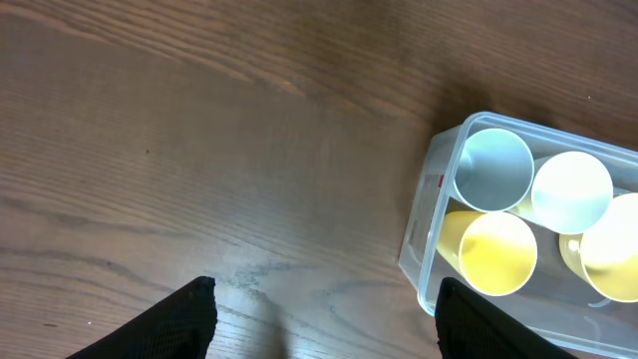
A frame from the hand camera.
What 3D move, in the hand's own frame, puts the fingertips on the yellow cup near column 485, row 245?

right: 0.166 m / down: 0.131 m / forward: 0.192 m

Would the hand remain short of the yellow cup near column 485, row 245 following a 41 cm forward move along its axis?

no

